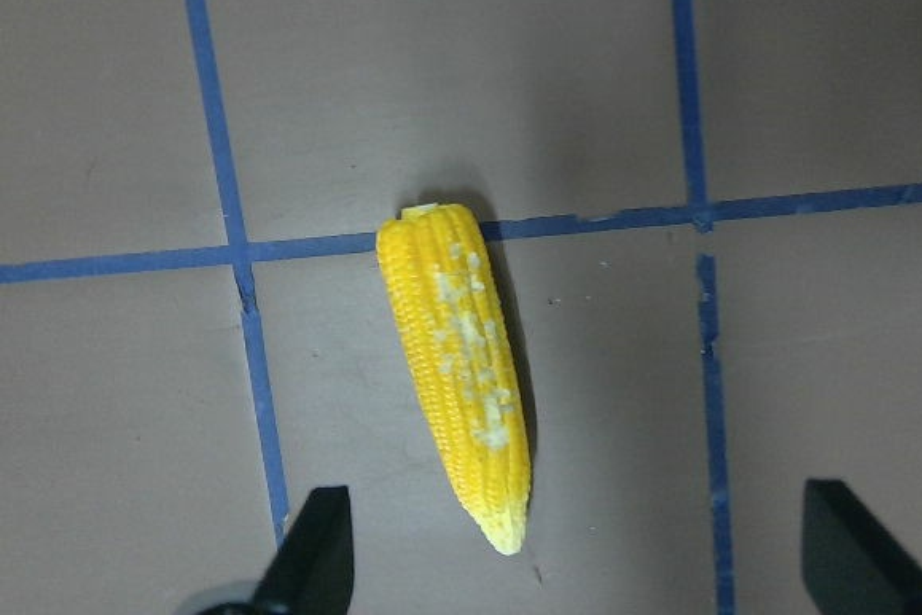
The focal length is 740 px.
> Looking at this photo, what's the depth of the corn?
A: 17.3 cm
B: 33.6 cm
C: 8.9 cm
B
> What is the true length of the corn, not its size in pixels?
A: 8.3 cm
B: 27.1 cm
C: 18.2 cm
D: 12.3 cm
C
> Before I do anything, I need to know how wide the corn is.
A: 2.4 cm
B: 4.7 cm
B
